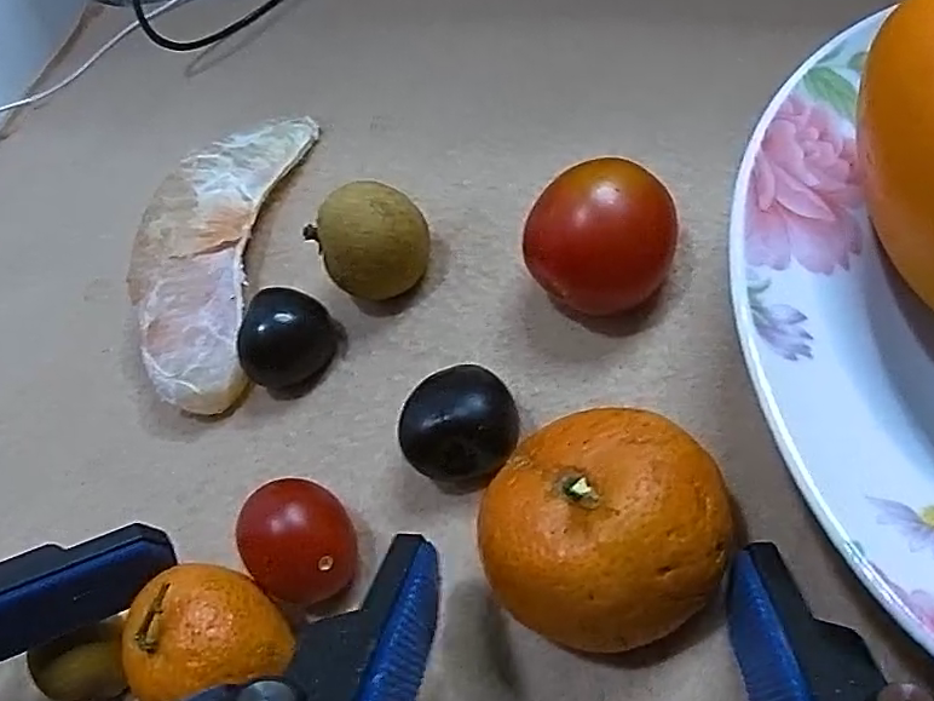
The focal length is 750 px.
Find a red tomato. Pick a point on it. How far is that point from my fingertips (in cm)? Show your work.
Where the fingertips would meet: at (582, 573), depth ≈ 12.9 cm
Red tomato: at (601, 229), depth ≈ 14.2 cm
Forward = object depth - fingertip depth = 14.2 - 12.9 = 1.3 cm
Right of the fingertips ≈ 0.4 cm
Down from the fingertips ≈ -6.3 cm
Distance = √(forward² + right² + down²) = √(1.3² + 0.4² + (-6.3)²) = 6.4 cm
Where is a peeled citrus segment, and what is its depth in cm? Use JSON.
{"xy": [184, 273], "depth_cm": 17.9}
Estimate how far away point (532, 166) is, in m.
0.188
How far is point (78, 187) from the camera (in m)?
0.259
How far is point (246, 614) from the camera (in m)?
0.121
